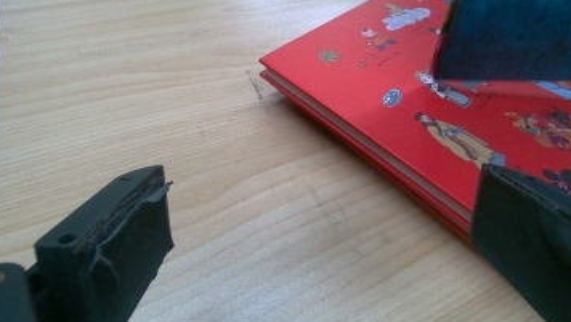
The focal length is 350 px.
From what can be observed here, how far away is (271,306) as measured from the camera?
0.478 feet

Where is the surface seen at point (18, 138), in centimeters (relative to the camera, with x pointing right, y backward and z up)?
(-14.7, -18.9, 1.2)

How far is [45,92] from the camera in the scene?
0.692 ft

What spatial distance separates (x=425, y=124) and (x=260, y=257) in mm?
103

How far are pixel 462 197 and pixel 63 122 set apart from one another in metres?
0.212

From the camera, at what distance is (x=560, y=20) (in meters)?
0.172

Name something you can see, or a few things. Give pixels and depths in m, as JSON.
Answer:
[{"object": "blue book", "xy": [538, 23], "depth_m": 0.173}]

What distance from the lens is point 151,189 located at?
86 millimetres

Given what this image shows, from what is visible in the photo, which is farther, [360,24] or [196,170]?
[360,24]

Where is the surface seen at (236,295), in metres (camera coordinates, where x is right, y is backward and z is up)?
(-0.021, -0.147, -0.057)

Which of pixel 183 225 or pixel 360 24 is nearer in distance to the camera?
pixel 183 225

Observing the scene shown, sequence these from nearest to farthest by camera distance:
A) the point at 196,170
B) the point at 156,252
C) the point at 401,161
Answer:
1. the point at 156,252
2. the point at 401,161
3. the point at 196,170

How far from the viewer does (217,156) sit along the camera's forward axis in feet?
0.628

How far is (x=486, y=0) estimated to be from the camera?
0.163 metres

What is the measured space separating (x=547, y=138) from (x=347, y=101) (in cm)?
9.9

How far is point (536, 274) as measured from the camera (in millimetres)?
75

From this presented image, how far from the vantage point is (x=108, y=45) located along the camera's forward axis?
0.243 m

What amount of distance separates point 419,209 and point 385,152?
0.040 metres
